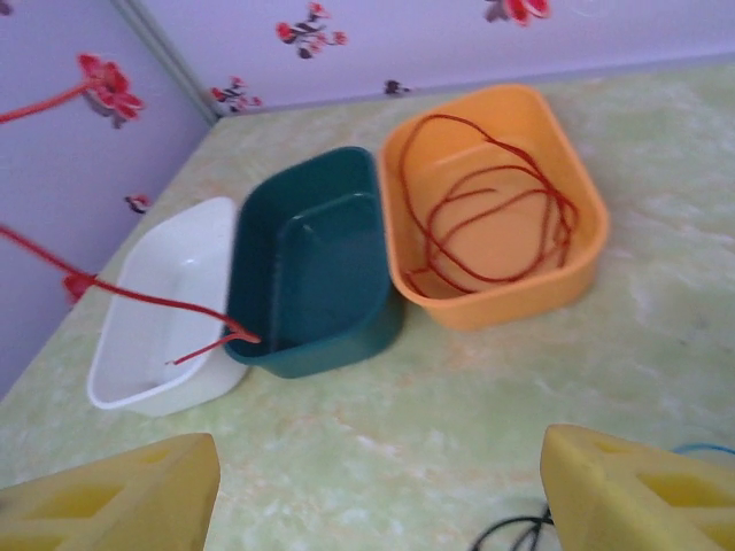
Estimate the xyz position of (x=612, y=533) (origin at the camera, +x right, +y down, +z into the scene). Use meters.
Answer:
(0.037, 0.039, 0.068)

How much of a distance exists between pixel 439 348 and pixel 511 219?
0.14 meters

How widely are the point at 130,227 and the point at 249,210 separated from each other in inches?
15.96

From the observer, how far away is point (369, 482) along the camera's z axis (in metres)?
0.34

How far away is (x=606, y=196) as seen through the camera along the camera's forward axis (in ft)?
1.31

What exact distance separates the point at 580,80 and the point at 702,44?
0.12 m

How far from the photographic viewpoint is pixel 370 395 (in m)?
0.38

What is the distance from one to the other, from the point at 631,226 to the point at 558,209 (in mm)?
60

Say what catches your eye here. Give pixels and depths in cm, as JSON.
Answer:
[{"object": "green tray", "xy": [345, 339], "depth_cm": 34.5}]

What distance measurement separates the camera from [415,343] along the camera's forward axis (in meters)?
0.39

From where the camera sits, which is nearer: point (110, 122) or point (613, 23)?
point (613, 23)

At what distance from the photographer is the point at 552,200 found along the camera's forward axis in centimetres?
41.4

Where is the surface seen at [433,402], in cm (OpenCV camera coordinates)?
(5.0, 10.0, 35.4)

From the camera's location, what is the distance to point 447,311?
33.3 cm

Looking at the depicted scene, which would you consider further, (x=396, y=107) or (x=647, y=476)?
(x=396, y=107)

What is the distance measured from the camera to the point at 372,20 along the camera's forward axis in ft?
1.93

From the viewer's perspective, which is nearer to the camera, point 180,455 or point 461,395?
point 180,455

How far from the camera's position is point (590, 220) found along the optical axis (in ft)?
1.11
